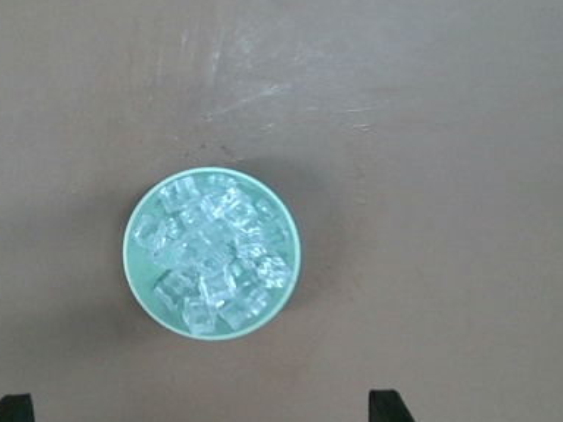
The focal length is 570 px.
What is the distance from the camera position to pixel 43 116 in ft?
1.490

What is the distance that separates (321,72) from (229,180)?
120mm

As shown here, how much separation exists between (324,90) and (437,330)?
22.9 centimetres

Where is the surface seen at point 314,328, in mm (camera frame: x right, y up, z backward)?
(28, -102, -498)

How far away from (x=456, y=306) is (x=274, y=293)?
0.550 ft

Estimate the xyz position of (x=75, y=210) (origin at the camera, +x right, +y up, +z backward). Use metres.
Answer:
(-0.175, 0.001, -0.469)

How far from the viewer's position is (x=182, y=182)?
422 millimetres

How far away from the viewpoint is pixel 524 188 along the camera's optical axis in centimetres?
48.6

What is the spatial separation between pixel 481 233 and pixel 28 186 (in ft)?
1.261

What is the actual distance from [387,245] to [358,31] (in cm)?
17.8

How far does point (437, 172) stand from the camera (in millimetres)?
480

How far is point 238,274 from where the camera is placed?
0.449m

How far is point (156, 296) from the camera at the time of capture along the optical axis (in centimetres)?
43.6

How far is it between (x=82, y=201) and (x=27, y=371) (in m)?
0.164

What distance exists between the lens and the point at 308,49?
1.499ft

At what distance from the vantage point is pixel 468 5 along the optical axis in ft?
1.503

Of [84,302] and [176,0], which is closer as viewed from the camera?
[176,0]

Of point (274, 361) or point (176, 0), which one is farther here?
point (274, 361)

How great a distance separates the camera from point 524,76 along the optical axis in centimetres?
47.0

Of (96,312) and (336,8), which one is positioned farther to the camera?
(96,312)

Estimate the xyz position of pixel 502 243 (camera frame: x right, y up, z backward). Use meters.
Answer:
(0.185, -0.028, -0.494)
